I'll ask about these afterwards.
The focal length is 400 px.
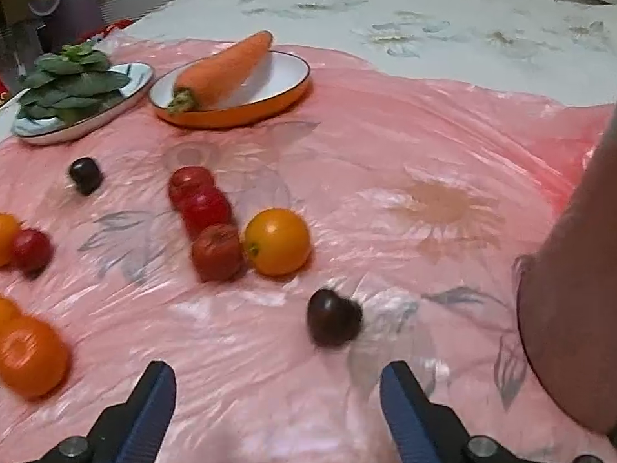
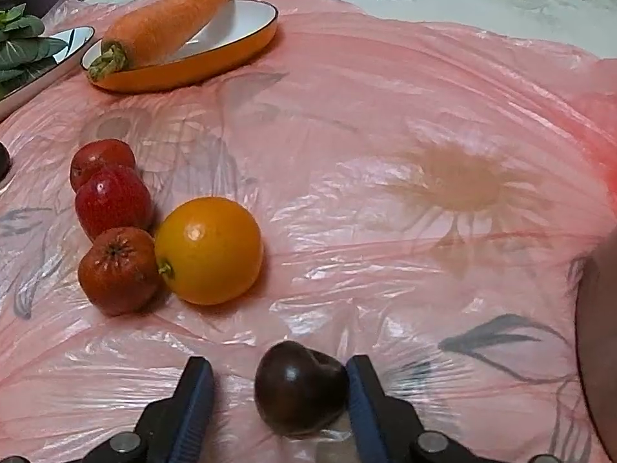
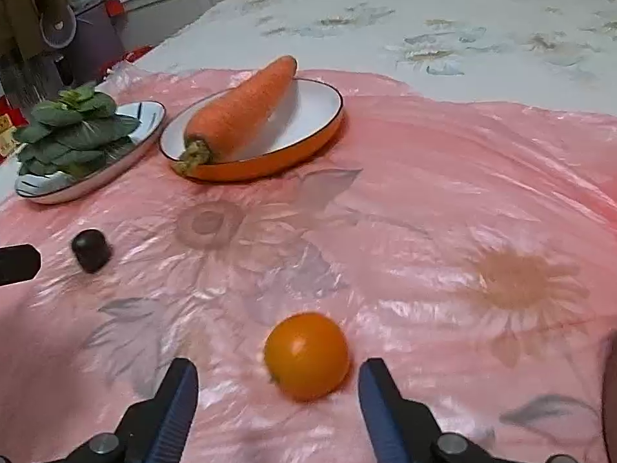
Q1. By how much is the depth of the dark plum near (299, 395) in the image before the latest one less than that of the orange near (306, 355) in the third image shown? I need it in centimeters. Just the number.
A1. 6.2

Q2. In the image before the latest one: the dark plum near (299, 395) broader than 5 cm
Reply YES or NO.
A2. NO

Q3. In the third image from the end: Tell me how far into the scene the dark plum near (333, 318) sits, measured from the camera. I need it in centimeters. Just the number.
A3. 18.4

